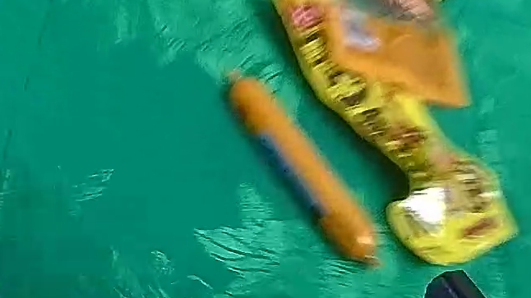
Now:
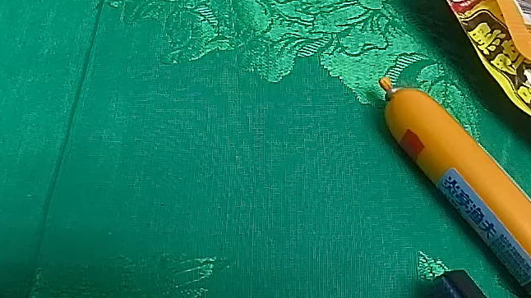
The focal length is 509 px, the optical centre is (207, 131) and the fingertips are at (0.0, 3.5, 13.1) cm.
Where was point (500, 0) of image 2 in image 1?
[333, 23]
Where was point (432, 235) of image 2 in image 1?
[251, 174]
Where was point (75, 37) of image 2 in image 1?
[31, 20]
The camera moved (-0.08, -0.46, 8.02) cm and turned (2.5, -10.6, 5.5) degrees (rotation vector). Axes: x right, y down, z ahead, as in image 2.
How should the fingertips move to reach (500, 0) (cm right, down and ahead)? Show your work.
Match in image 1: (333, 23)
Lens distortion: too large to triangulate
Depth ≈ 15.1 cm
Right of the camera ≈ 10.1 cm
Down from the camera ≈ -4.6 cm
Offset = (right, down, depth) - fingertips = (10.1, -4.6, 15.1) - (0.0, 3.5, 13.1) = (10.1, -8.1, 2.0) cm
Between the fingers? no
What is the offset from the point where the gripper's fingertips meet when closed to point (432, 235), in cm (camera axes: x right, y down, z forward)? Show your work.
Match in image 1: (251, 174)
Lens distortion: too large to triangulate
Depth ≈ 12.2 cm
Right of the camera ≈ 5.9 cm
Down from the camera ≈ 2.7 cm
Offset = (right, down, depth) - fingertips = (5.9, 2.7, 12.2) - (0.0, 3.5, 13.1) = (5.9, -0.8, -0.9) cm
Between the fingers? no
